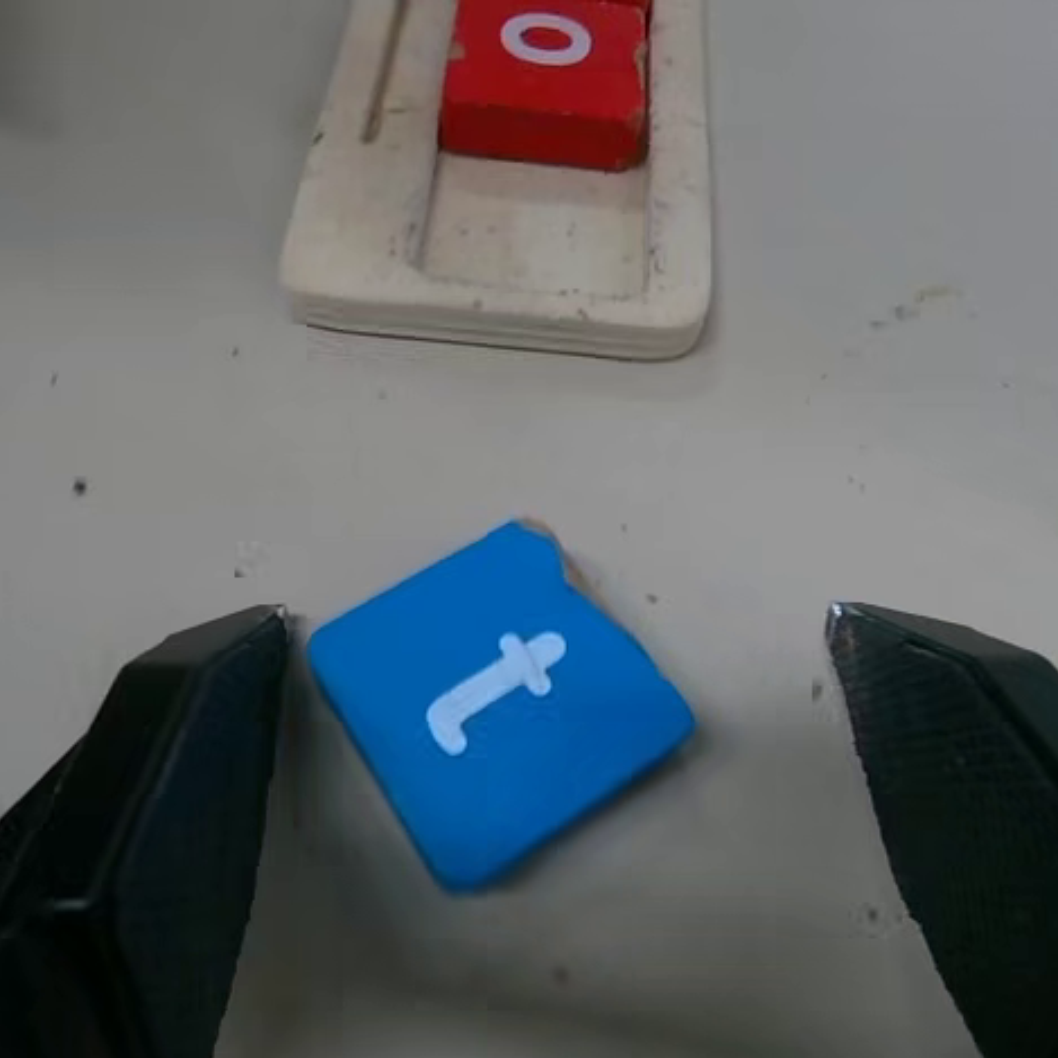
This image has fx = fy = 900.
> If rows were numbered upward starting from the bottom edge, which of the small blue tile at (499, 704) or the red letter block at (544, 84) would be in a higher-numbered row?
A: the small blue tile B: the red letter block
B
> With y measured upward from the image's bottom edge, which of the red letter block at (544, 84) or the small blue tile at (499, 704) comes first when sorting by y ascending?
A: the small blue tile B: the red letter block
A
